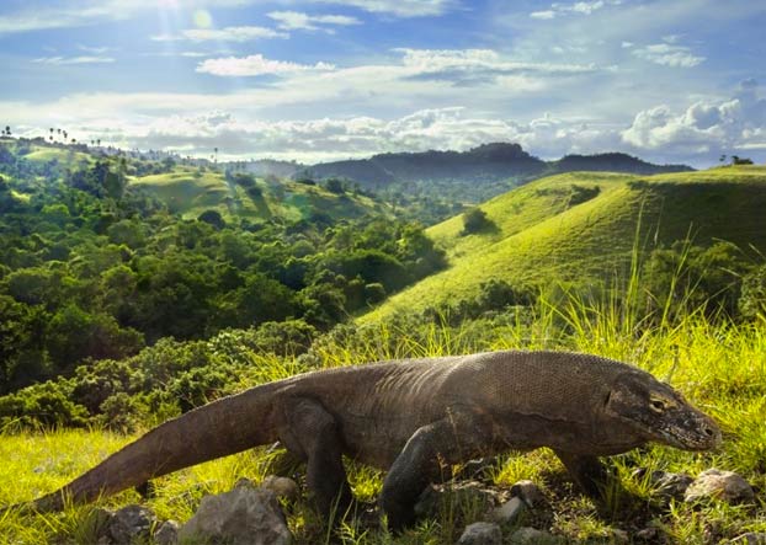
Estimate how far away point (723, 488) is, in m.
3.785
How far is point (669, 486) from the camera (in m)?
4.008
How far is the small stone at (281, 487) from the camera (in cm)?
455.5
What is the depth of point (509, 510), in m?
3.842
